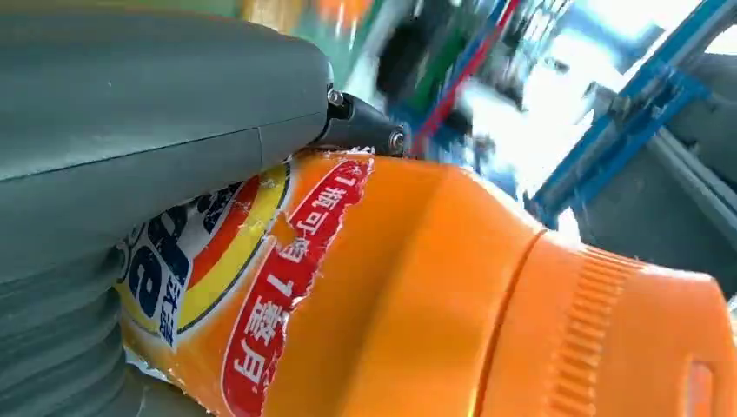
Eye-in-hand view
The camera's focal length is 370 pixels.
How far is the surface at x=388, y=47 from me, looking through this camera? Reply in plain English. From the lens, the surface at x=388, y=47 is about 98.4 cm away.
